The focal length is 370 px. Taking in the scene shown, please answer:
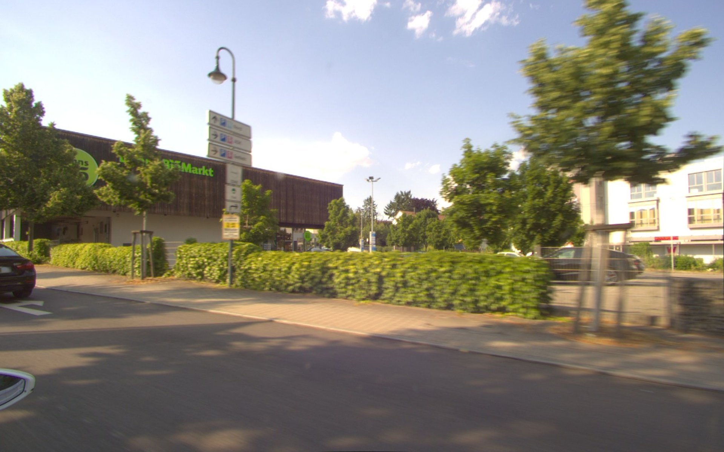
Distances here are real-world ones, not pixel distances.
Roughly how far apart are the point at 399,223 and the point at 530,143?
116ft

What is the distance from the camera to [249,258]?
10552 mm

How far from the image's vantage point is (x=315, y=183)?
46.2m

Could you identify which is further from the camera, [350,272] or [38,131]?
[38,131]

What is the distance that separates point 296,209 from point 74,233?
74.8ft

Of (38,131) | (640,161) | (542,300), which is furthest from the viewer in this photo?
(38,131)

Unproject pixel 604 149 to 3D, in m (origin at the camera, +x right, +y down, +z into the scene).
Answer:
(3.27, -1.09, 5.01)

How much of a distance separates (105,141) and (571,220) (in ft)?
109

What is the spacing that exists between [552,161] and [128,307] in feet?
29.0

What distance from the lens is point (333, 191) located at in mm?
48774

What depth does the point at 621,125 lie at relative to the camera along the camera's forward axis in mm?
4974

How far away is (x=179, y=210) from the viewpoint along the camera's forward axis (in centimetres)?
3317

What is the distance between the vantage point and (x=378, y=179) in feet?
121

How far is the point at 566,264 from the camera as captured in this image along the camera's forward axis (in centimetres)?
686

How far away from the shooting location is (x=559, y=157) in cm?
605

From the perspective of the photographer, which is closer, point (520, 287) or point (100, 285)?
point (520, 287)

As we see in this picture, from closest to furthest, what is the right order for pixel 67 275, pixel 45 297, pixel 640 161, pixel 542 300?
1. pixel 640 161
2. pixel 542 300
3. pixel 45 297
4. pixel 67 275

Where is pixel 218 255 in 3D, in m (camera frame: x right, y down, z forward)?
(-4.40, 0.65, 11.33)

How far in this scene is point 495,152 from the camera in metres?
14.2

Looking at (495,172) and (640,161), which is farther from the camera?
(495,172)

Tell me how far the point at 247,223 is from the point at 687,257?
43.1 metres

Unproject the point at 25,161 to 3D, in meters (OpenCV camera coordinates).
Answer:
(-19.10, -3.88, 20.97)

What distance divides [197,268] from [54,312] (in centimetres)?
437
